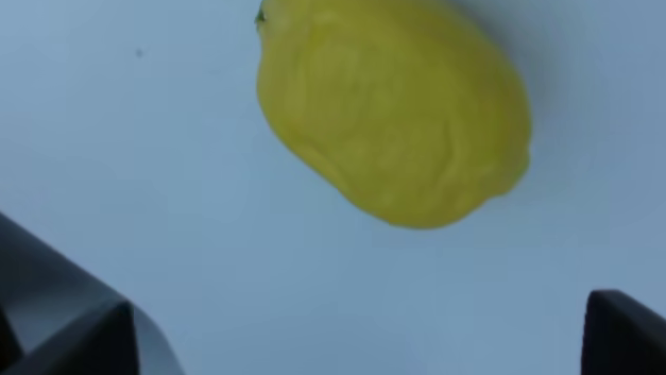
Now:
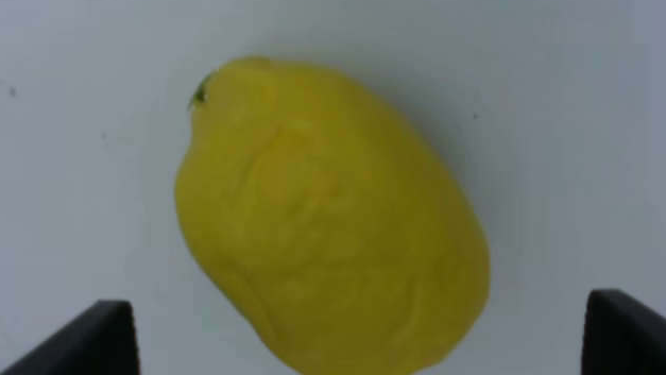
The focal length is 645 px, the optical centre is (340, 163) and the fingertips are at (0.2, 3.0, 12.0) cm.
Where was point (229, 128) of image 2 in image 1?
[281, 34]
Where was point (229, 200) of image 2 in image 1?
[290, 88]
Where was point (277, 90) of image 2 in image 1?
out of view
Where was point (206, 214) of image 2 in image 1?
[277, 104]
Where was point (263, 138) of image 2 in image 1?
[306, 35]
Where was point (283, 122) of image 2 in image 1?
[318, 19]
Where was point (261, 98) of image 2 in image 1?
[301, 4]
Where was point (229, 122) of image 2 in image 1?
[281, 30]
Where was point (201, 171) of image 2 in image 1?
[266, 73]
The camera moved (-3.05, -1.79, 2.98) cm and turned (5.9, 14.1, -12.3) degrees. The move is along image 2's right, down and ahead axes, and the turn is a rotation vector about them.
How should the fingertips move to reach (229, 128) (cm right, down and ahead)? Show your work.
In image 1: (281, 34)
Lens distortion: small
With the camera's turn undone = (281, 34) rotated by (-5.9, -14.1, 12.3) degrees = (141, 70)
Shift in x = 141 - 229 = -88 px
Pixels from centre = 141 - 340 = -199 px
Depth = (focal length * move right - pixels from centre * move ahead) / shift = (645 * (-3.05) - (-199) * 2.98) / (-88) = (-1967.25 - (-593.02)) / (-88) = -1374.23 / (-88) = 15.6 cm
Right of the camera = (x - centre x) * depth / focal length = (229 - 340) * 15.6 / 645 = -2.7 cm
Down from the camera = (y - centre y) * depth / focal length = (128 - 163) * 15.6 / 645 = -0.8 cm
From the fingertips = (right, down, depth) - fingertips = (-2.7, -0.8, 15.6) - (0.2, 3.0, 12.0) = (-2.9, -3.8, 3.6) cm
Between the fingers? no
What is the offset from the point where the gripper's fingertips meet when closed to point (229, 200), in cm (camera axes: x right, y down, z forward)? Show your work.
In image 1: (290, 88)
Lens distortion: small
With the camera's turn undone = (290, 88) rotated by (-5.9, -14.1, 12.3) degrees = (137, 126)
Shift in x = 137 - 229 = -92 px
Pixels from centre = 137 - 340 = -203 px
Depth = (focal length * move right - pixels from centre * move ahead) / shift = (645 * (-3.05) - (-203) * 2.98) / (-92) = (-1967.25 - (-604.94)) / (-92) = -1362.31 / (-92) = 14.8 cm
Right of the camera = (x - centre x) * depth / focal length = (229 - 340) * 14.8 / 645 = -2.5 cm
Down from the camera = (y - centre y) * depth / focal length = (200 - 163) * 14.8 / 645 = 0.8 cm
From the fingertips = (right, down, depth) - fingertips = (-2.5, 0.8, 14.8) - (0.2, 3.0, 12.0) = (-2.7, -2.2, 2.8) cm
Between the fingers? no
